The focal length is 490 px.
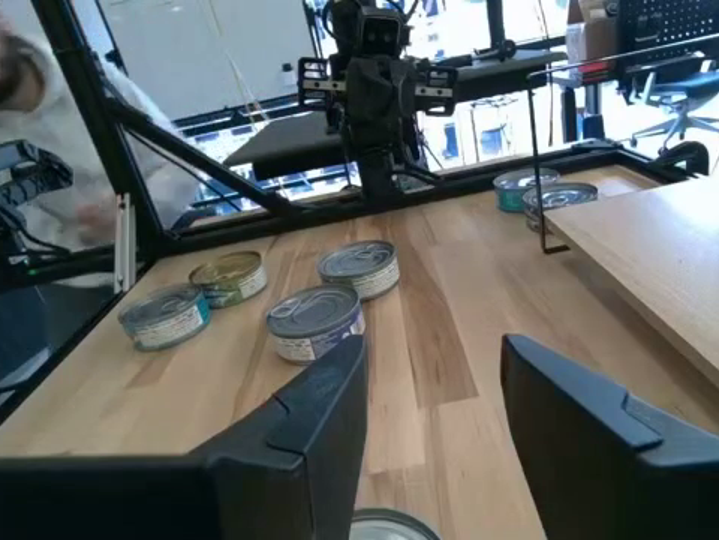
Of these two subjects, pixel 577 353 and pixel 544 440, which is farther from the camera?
pixel 577 353

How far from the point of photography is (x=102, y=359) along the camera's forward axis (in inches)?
20.23

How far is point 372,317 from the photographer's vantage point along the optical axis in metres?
0.47

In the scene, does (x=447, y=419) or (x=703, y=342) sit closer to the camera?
(x=703, y=342)

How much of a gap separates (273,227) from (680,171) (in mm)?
579

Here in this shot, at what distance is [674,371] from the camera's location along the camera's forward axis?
12.16 inches

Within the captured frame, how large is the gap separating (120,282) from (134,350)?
0.704 feet

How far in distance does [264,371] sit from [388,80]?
1.020 ft

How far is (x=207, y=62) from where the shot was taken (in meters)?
2.58

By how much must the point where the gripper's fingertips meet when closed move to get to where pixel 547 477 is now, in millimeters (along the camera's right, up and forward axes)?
(13, -16, -28)

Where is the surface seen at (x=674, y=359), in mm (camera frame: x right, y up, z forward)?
(218, -62, 318)

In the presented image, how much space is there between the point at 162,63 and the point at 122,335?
2413mm

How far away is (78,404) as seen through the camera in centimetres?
44.6

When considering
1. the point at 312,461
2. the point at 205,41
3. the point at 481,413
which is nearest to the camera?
the point at 312,461

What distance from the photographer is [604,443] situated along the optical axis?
0.203 ft

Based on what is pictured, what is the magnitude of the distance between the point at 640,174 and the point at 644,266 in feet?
1.19

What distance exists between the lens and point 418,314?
0.45m

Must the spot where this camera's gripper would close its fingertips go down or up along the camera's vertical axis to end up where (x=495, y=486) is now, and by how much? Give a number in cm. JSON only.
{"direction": "down", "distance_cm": 10.3}

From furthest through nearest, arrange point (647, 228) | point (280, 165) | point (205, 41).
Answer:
point (205, 41)
point (280, 165)
point (647, 228)

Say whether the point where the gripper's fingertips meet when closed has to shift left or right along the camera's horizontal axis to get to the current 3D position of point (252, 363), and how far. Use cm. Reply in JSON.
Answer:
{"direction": "left", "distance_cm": 11.3}

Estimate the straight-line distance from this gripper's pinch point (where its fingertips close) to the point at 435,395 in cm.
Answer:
25.2

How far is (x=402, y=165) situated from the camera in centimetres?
75.5

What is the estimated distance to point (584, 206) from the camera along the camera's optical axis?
1.566ft

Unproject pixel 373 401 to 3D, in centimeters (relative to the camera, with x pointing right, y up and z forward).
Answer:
(1.1, -9.6, 35.6)

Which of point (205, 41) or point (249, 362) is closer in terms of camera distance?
point (249, 362)

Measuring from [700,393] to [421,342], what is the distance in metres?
0.20

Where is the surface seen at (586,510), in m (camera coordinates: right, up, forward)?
(0.033, -0.035, 0.067)
